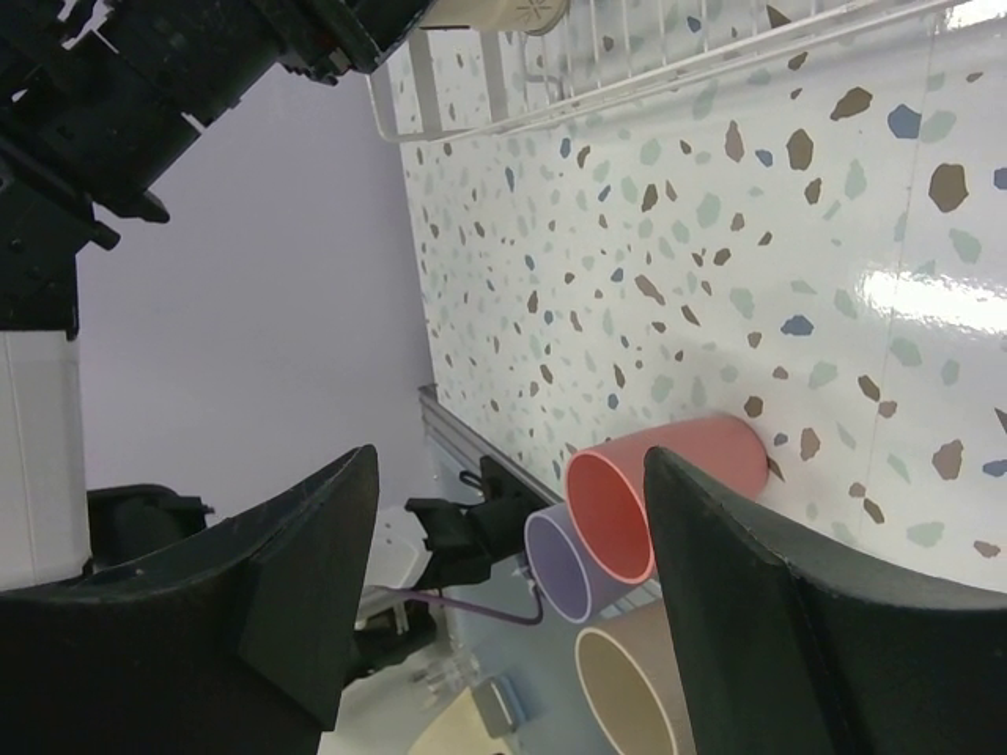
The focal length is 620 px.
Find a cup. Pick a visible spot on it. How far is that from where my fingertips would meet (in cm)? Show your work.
Where the fingertips would meet: pixel (510, 461), depth ≈ 14.9 cm
Cup: pixel (592, 590), depth ≈ 38.8 cm
Forward = object depth − fingertip depth = 38.8 − 14.9 = 23.9 cm
Right of the fingertips ≈ 4.9 cm
Down from the fingertips ≈ 11.0 cm
Straight-line distance = √(forward² + right² + down²) = √(23.9² + 4.9² + 11.0²) = 26.8 cm
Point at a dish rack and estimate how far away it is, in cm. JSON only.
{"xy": [452, 85], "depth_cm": 57.8}
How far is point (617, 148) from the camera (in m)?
0.41
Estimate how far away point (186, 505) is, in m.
0.46
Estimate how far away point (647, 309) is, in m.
0.43
